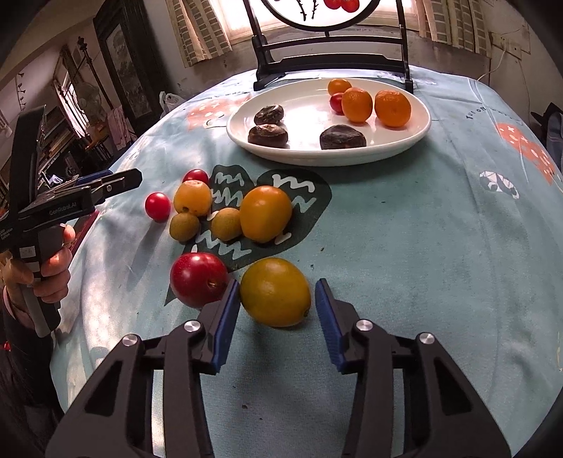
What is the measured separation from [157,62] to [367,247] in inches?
71.75

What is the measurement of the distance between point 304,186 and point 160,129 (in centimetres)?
42.4

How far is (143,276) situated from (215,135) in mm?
234

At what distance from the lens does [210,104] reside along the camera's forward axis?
0.411m

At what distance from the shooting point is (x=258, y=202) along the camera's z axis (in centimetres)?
15.0

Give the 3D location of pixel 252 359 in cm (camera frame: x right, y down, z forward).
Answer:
(-1.6, 7.8, 11.4)

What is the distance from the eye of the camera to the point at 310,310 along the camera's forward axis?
12.6 cm

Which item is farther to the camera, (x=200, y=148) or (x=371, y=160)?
(x=200, y=148)

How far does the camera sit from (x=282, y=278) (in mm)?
110

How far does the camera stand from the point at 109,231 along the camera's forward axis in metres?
0.238

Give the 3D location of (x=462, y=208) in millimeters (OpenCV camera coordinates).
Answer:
(154, -18, 132)

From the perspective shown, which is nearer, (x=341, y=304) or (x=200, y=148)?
(x=341, y=304)

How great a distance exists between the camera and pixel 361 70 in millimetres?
422

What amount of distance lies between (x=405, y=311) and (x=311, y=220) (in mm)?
94

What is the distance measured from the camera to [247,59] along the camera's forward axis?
962mm

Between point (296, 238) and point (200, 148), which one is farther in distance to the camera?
point (200, 148)

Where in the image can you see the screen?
(320,13)

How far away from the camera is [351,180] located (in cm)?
18.5
